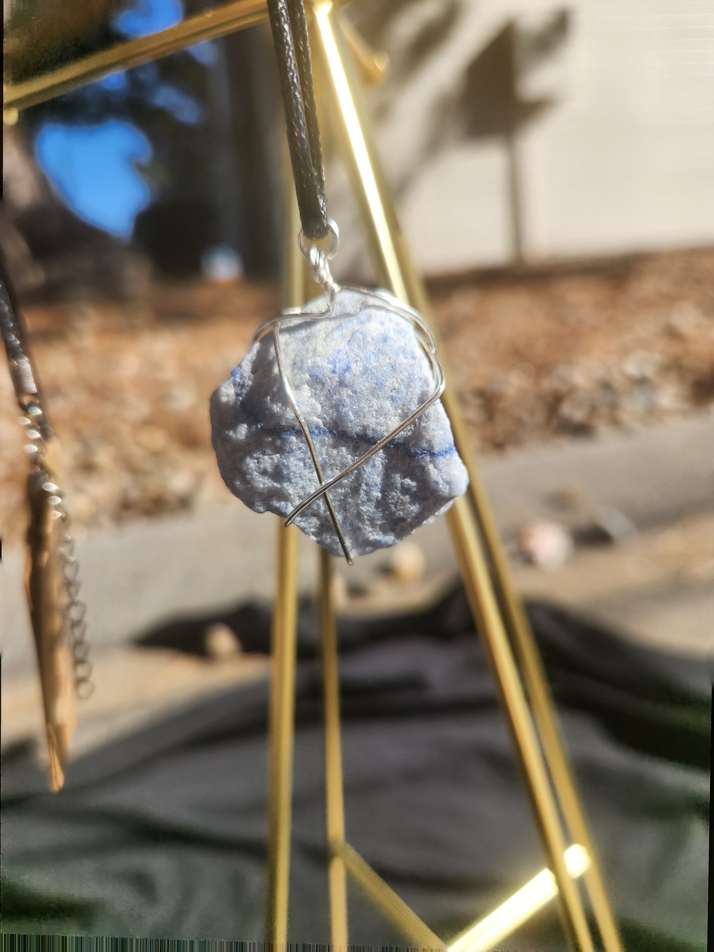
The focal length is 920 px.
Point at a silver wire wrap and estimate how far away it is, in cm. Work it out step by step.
Position in the image: (329, 314)
Endpoints: (332, 223), (350, 562)
Apparent span = √((350 − 332)² + (562 − 223)²) = 339 px
Actual span ≈ 3.9 cm
Distance = focal length × actual span ÷ apparent span = 920 × 3.9 ÷ 339 = 10.6 cm
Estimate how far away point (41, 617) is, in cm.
13.1
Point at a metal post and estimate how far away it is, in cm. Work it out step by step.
Position in the image: (283, 665)
Endpoints: (277, 938), (294, 202)
Apparent span = √((294 − 277)² + (938 − 202)²) = 736 px
Actual span ≈ 11.2 cm
Distance = focal length × actual span ÷ apparent span = 920 × 11.2 ÷ 736 = 14.0 cm
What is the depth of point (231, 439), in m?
0.106
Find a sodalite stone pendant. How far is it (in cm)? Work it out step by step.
Position in the image: (340, 423)
Endpoints: (290, 314), (391, 545)
Apparent span = √((391 − 290)² + (545 − 314)²) = 252 px
Actual span ≈ 2.9 cm
Distance = focal length × actual span ÷ apparent span = 920 × 2.9 ÷ 252 = 10.6 cm
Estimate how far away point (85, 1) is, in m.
0.190
